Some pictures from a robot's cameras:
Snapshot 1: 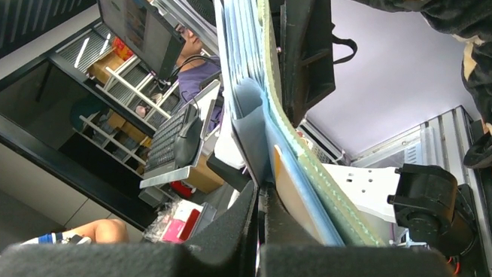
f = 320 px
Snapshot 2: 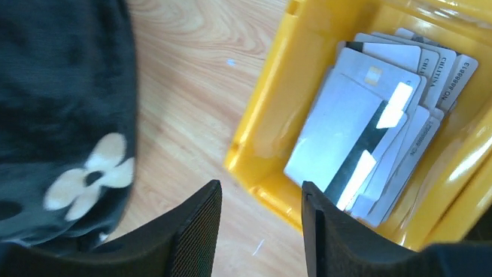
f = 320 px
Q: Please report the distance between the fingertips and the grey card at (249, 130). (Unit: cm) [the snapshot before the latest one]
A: approximately 4.0 cm
